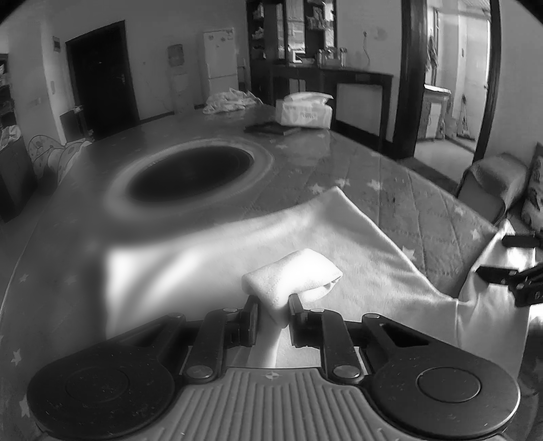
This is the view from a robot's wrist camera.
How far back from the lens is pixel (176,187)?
About 376 millimetres.
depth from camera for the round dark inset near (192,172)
About 411 millimetres.
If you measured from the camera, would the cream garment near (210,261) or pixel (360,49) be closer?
The cream garment near (210,261).
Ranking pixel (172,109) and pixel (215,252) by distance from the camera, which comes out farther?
Pixel (172,109).
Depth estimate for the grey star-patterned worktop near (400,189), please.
About 336 millimetres.
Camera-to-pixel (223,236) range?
About 258 millimetres.
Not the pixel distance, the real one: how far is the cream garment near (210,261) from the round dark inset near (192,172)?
About 239 millimetres.
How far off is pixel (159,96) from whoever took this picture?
About 3352 millimetres.
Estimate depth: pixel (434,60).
About 2221 millimetres.
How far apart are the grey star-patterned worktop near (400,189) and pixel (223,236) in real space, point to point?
About 263 millimetres.
